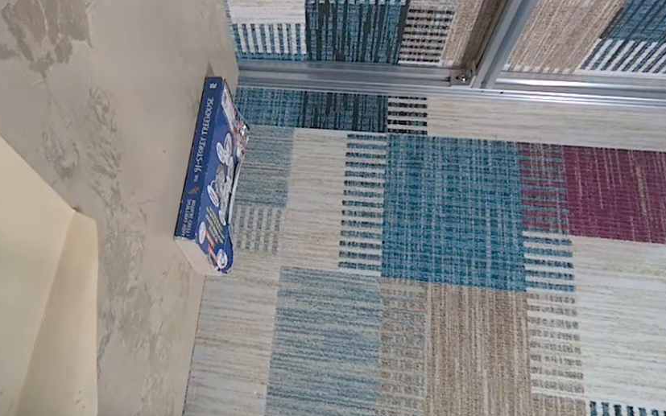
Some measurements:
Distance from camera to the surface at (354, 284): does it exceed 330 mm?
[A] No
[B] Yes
[B]
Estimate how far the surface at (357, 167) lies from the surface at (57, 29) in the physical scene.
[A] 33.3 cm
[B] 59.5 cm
[B]
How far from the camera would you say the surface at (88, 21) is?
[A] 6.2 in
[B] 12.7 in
[B]
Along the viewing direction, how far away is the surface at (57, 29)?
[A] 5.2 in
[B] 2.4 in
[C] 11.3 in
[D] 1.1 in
[C]
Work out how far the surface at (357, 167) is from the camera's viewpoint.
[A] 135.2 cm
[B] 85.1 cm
[B]
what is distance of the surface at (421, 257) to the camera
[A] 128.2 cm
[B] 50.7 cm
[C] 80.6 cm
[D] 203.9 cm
[C]
